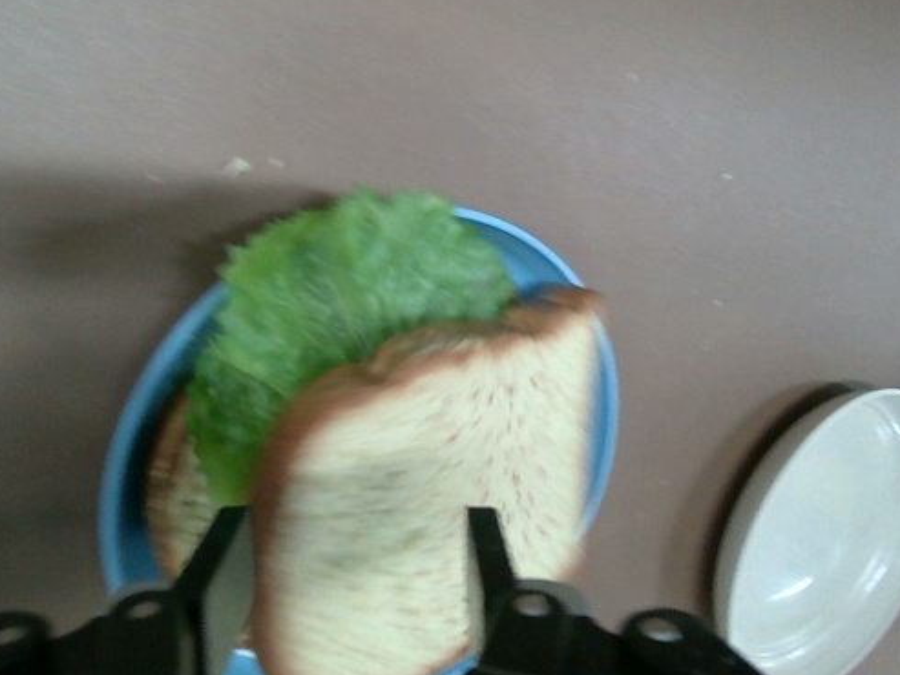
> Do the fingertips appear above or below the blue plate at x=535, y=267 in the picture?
Below.
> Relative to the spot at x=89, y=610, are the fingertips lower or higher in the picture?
Higher.
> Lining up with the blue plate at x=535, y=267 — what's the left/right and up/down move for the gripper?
Right 2.4 inches, then up 2.2 inches.
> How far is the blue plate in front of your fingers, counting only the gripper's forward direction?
4.1 inches.
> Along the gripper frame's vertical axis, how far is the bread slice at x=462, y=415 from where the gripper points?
Up 1.0 inches.
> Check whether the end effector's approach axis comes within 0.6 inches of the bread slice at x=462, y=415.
No.
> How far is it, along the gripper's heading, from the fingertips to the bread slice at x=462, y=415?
0.8 inches.
